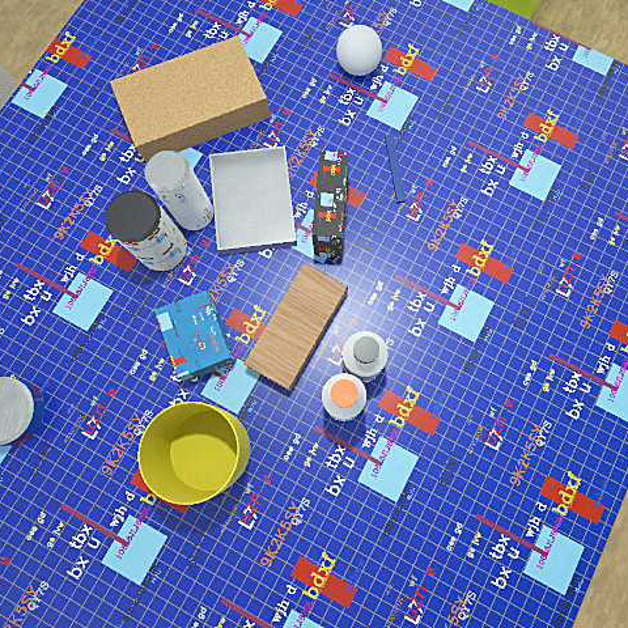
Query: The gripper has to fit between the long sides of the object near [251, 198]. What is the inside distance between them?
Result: 10.2 cm.
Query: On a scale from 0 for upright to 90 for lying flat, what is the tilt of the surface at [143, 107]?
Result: 90°.
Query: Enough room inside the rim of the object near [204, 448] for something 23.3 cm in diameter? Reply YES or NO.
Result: NO.
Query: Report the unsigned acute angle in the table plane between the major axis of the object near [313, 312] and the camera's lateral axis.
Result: 60°.
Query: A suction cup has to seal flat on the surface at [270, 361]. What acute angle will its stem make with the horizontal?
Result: 90°.
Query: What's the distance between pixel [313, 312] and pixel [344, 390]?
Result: 15.9 cm.
